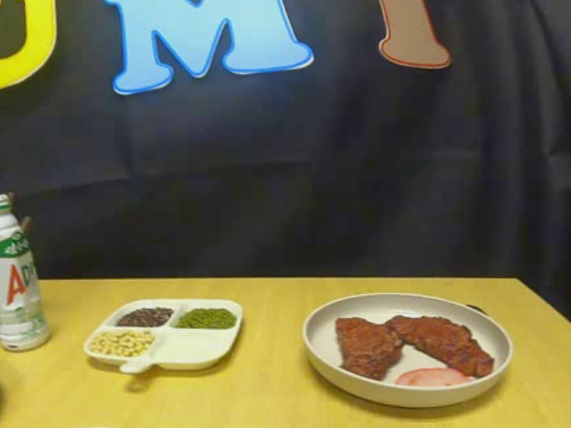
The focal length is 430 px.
[request] Which one's nearer, the bottle at pixel (12, 274) or the spot at (346, 383)?
[reply] spot at (346, 383)
[request] How far is the bottle at pixel (12, 274) located from the spot at (64, 168), in cm?
[reply] 41.4
[request] Quick one: depth of the spot at (321, 33), in cm?
[reply] 72.8
[request] At what distance from the camera does the spot at (179, 380) appear, in cm?
[reply] 35.7
[request] Camera-to-spot at (284, 190) range, in cm?
[reply] 75.7
